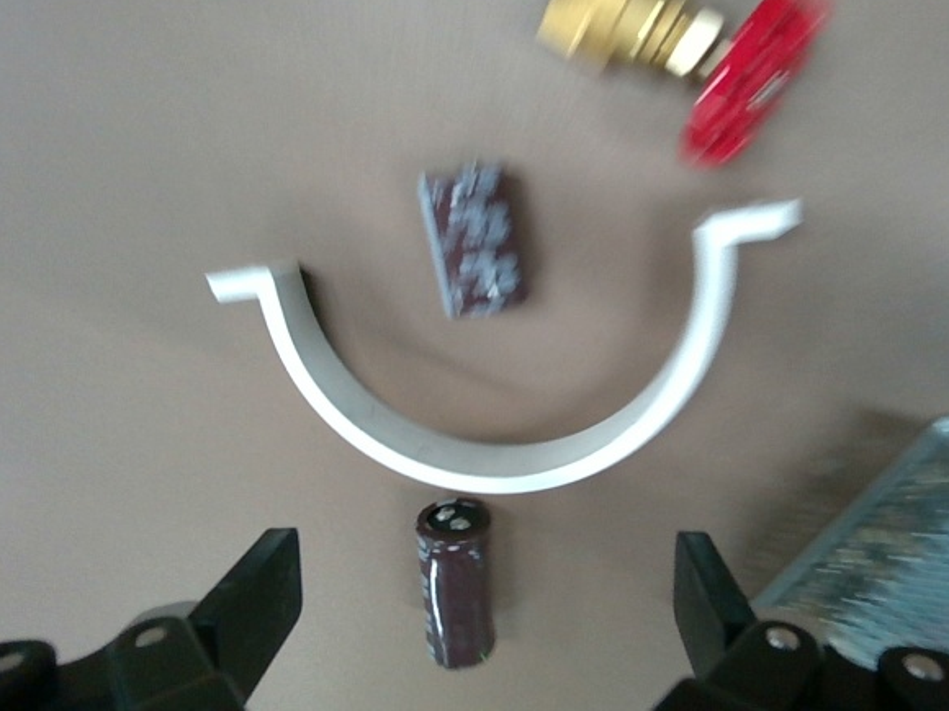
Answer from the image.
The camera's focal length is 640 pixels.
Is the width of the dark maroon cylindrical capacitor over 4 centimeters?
no
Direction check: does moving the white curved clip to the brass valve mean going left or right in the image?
right
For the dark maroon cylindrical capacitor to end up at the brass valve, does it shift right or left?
right
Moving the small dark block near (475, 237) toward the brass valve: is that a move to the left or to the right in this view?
right
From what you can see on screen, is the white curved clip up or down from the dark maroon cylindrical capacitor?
up
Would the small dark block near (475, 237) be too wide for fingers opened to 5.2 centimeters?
no
